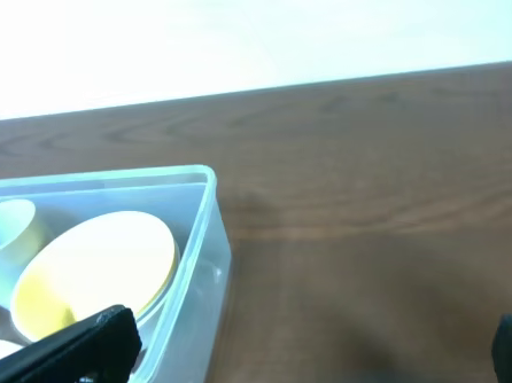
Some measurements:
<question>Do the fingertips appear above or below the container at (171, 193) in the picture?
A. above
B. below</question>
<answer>B</answer>
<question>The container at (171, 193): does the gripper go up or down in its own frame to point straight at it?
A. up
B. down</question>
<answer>B</answer>
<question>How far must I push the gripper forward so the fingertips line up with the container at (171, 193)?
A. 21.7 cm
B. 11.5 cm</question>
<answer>A</answer>
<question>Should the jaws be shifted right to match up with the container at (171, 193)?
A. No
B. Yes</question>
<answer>A</answer>
